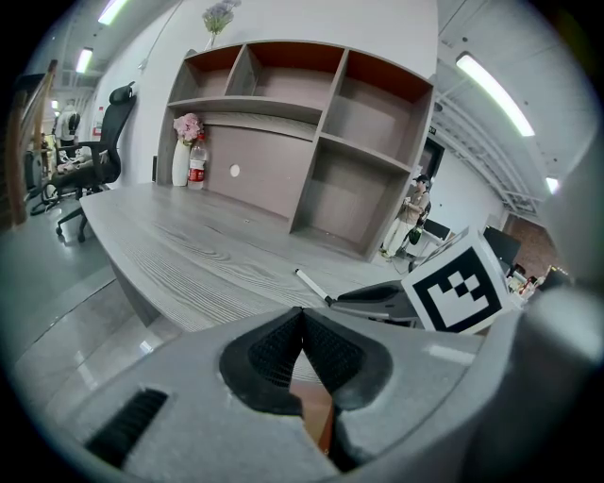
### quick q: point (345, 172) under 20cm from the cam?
no

